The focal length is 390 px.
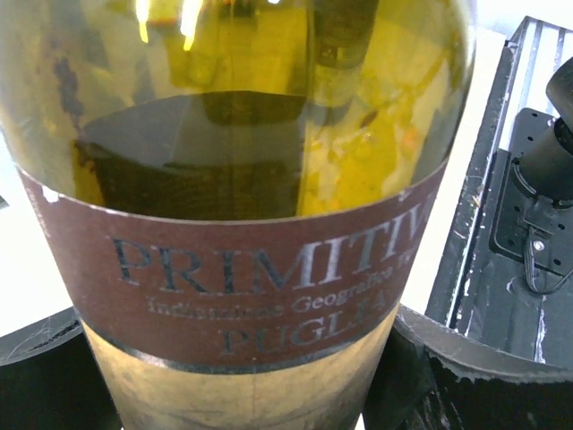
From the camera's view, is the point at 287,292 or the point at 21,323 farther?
the point at 21,323

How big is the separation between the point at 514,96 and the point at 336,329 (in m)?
0.514

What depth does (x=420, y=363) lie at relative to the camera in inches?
3.13

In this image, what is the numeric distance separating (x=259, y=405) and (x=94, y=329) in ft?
0.106

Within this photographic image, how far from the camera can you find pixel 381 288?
0.065 metres

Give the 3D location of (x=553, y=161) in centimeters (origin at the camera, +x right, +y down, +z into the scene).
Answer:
(23.7, -4.7, 35.2)

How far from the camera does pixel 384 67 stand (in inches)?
1.85

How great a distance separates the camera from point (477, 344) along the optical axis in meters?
0.085

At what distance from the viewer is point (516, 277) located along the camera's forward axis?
0.342m

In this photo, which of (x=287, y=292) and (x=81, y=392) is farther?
(x=81, y=392)

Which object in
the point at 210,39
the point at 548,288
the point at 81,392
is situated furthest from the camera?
the point at 548,288

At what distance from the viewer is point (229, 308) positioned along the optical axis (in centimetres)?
5.5

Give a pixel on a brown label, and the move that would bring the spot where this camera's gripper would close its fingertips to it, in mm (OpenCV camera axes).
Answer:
(239, 278), offset (9, -18, -95)

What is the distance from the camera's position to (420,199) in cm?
5.9

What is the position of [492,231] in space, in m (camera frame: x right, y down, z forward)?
(0.189, 0.015, 0.362)

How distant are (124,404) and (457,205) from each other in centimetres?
36.7

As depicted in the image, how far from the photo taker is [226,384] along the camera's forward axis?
0.212 ft
